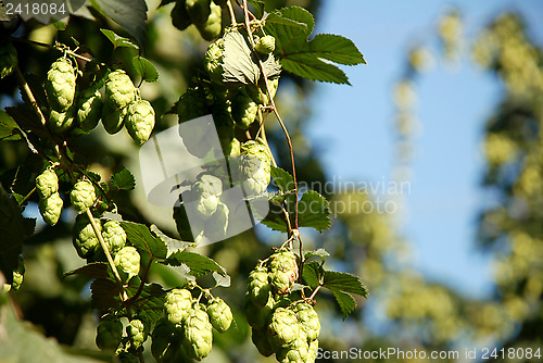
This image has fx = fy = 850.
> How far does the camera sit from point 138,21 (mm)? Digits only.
534
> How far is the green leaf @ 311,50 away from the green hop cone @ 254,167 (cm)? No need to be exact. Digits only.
11
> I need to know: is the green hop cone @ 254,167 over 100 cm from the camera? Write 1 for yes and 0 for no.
0
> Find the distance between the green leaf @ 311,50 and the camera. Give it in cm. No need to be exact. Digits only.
62
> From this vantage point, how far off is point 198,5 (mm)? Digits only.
626
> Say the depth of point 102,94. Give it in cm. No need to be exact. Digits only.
55
